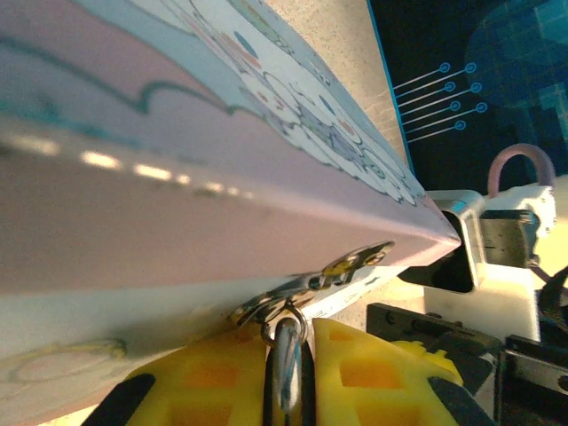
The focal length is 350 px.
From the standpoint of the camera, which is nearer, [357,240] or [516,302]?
[357,240]

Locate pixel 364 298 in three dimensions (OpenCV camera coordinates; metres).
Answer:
(0.077, 0.082, 0.330)

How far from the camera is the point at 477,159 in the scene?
0.61 metres

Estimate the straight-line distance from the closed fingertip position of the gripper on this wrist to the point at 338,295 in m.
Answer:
0.02

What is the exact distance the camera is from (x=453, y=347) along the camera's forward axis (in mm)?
144

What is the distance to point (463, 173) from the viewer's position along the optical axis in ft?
2.04

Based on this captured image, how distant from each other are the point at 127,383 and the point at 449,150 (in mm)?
676

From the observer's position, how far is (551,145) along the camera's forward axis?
548 millimetres

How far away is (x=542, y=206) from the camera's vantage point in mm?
147

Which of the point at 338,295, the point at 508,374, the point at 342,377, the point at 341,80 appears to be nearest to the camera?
the point at 342,377

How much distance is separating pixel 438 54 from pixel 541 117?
0.672ft

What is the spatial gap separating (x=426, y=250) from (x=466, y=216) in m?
0.04

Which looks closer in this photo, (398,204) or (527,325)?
(398,204)

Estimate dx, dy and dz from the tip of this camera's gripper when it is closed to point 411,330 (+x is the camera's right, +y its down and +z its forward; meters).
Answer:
(0.063, 0.025, 0.079)

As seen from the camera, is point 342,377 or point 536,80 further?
point 536,80

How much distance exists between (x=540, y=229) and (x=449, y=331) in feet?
0.19

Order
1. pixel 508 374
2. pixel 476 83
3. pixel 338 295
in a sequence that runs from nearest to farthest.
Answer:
1. pixel 338 295
2. pixel 508 374
3. pixel 476 83

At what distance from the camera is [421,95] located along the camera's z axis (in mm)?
651

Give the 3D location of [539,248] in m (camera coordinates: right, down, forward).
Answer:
(0.106, 0.015, 0.142)

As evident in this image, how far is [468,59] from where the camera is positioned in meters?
0.60

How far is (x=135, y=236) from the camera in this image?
42mm

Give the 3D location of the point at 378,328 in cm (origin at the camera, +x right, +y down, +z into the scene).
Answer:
(5.1, 6.3, 18.7)

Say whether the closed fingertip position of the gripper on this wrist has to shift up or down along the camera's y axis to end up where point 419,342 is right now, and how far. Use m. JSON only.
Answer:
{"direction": "down", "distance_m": 0.026}

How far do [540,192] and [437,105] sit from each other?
54.8cm

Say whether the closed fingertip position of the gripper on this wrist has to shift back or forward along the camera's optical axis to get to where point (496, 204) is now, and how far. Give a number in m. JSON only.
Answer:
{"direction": "forward", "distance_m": 0.054}

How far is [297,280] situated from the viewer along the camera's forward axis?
0.08 m

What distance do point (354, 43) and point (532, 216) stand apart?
0.44 m
